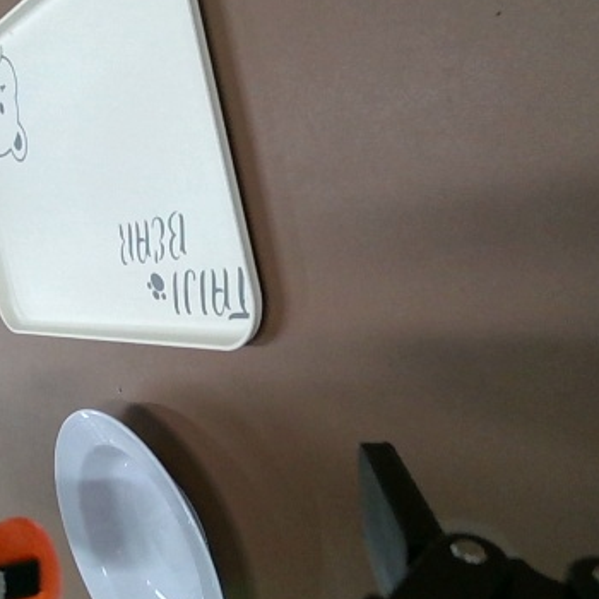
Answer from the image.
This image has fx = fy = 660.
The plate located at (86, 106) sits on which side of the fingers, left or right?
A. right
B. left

B.

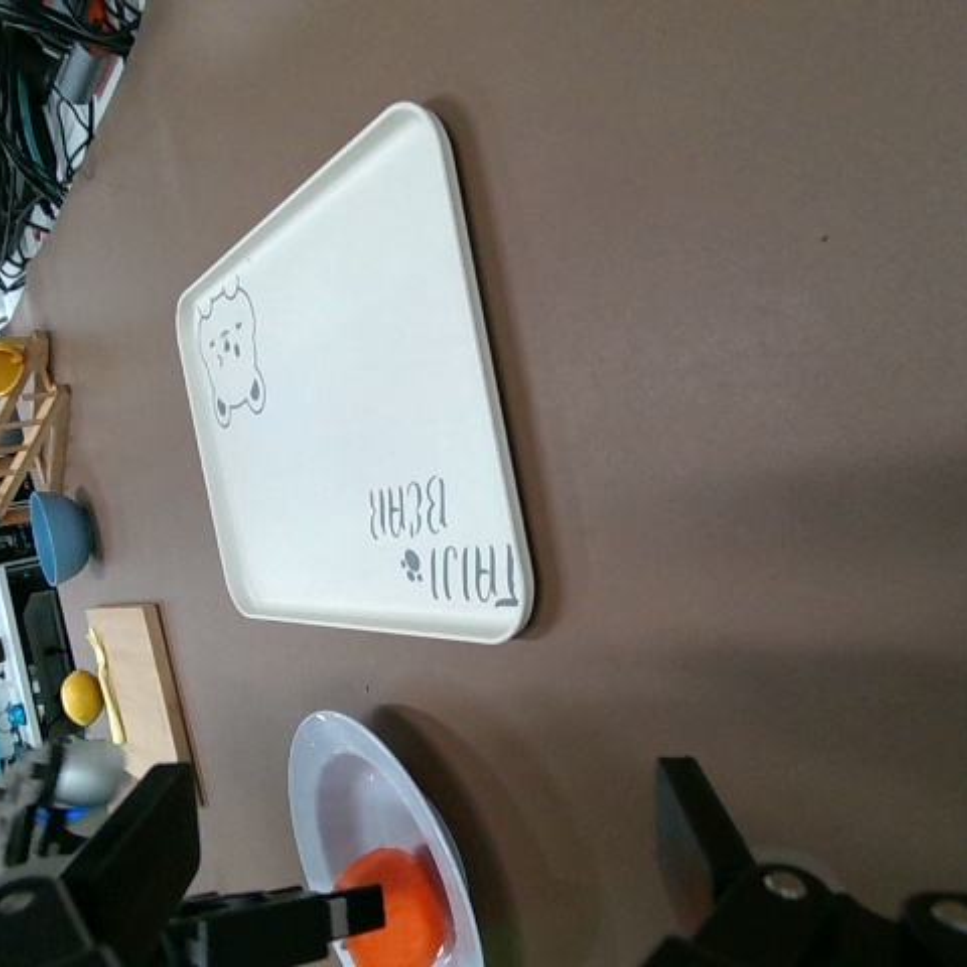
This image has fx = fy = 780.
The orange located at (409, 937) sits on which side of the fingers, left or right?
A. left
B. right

A.

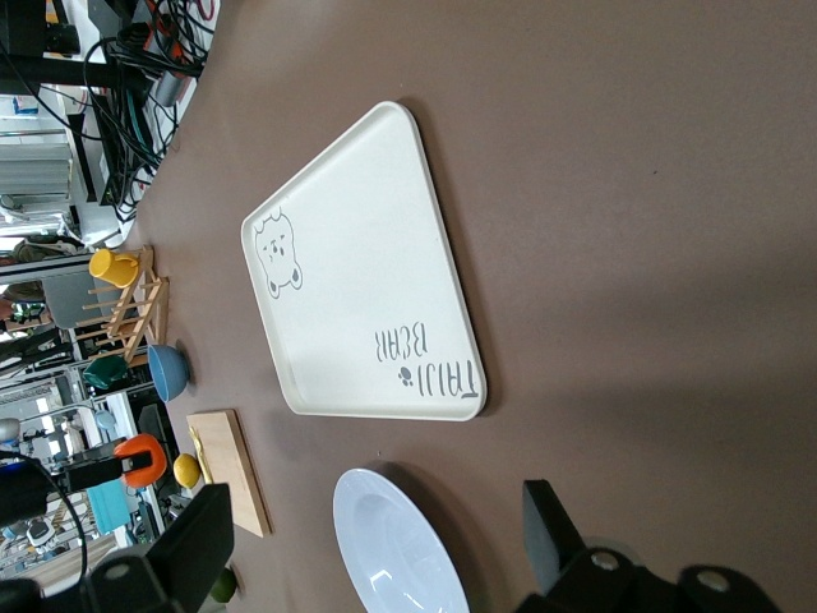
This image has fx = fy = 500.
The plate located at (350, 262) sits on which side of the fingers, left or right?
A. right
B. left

B.

